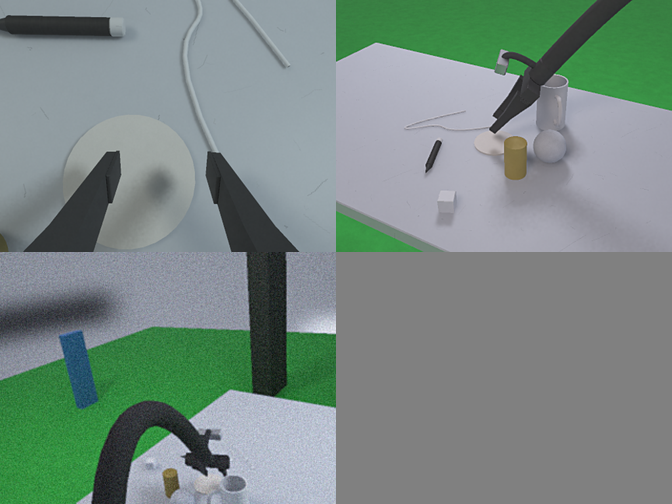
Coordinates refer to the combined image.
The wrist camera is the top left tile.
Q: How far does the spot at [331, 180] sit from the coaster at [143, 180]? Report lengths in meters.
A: Roughly 0.135 meters.
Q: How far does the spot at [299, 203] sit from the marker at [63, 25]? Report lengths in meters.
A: Roughly 0.219 meters.
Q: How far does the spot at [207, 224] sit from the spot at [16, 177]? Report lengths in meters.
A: Roughly 0.135 meters.
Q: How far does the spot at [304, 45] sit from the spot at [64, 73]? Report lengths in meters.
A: Roughly 0.202 meters.
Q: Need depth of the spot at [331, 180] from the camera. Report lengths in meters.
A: Roughly 0.168 meters.
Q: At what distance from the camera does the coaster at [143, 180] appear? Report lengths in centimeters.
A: Roughly 16.0 centimeters.
